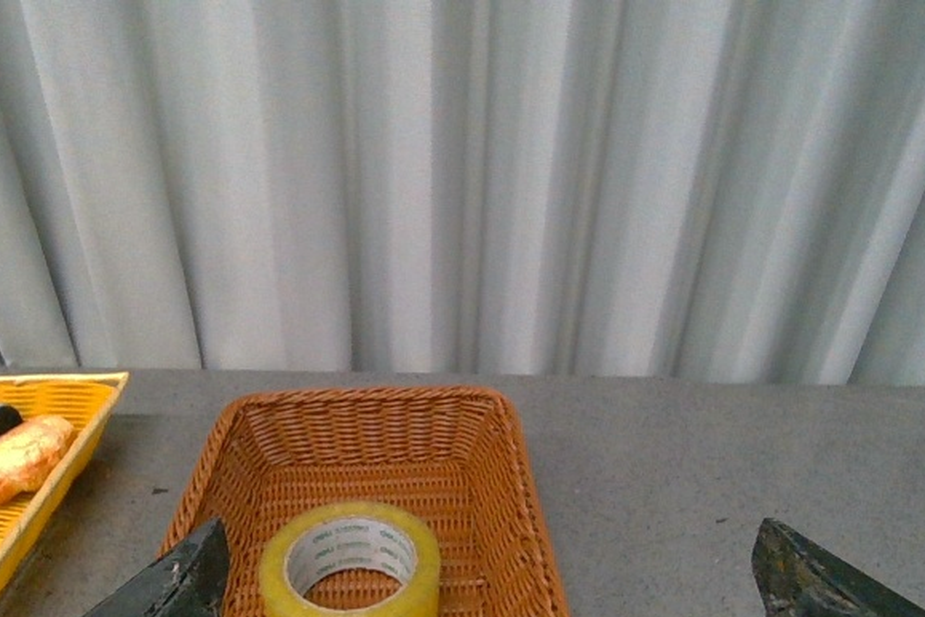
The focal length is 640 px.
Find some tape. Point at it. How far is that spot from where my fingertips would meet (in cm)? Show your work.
Where the fingertips would meet: at (475, 534), depth ≈ 10.0 cm
Tape: at (350, 616), depth ≈ 34.5 cm
Ahead = object depth − fingertip depth = 34.5 − 10.0 = 24.5 cm
Right of the fingertips ≈ -4.9 cm
Down from the fingertips ≈ 9.9 cm
Total distance = √(ahead² + right² + down²) = √(24.5² + (-4.9)² + 9.9²) = 26.9 cm
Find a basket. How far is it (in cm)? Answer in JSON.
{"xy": [508, 528], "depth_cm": 43.0}
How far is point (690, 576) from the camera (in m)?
0.45
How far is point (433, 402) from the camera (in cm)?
54.4
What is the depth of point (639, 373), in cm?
70.6
